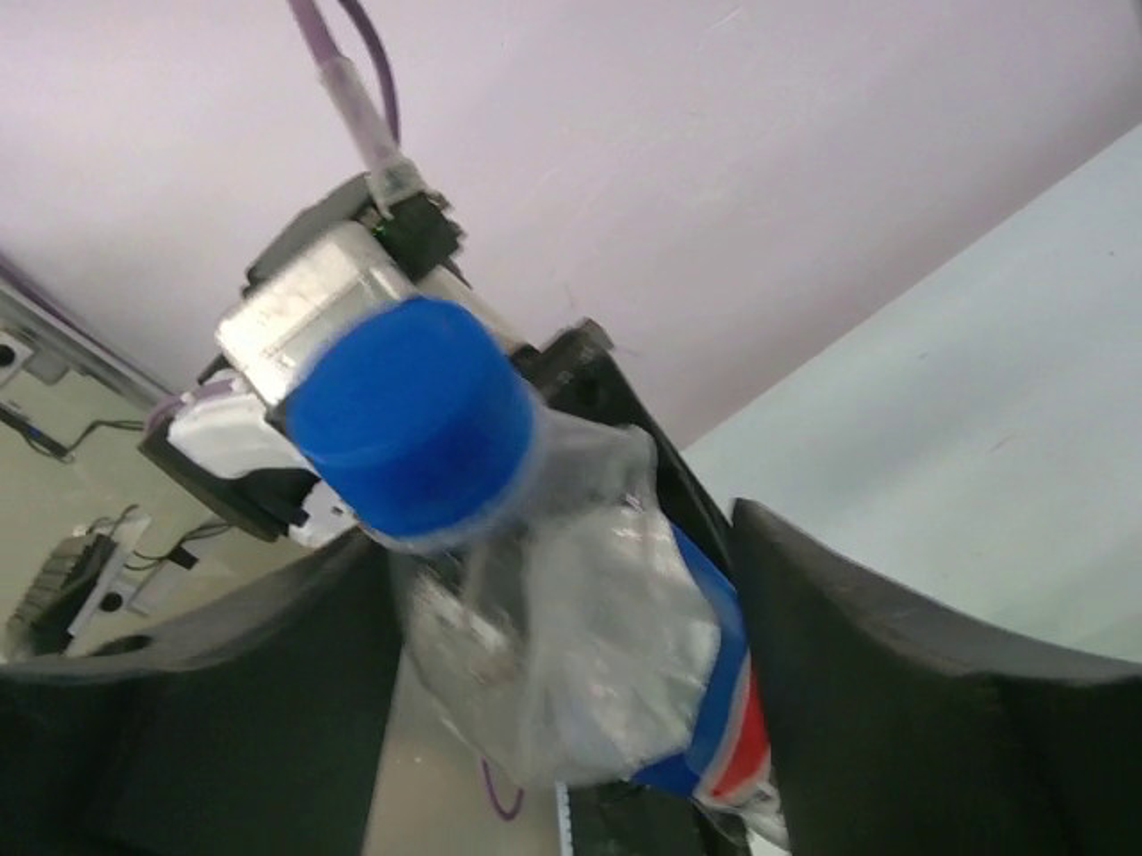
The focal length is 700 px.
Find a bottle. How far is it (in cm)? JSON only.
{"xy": [577, 641], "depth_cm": 12.3}
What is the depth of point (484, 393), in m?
0.093
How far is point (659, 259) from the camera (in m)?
0.764
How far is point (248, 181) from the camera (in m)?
0.669
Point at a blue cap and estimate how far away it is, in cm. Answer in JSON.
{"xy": [411, 414], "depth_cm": 9.0}
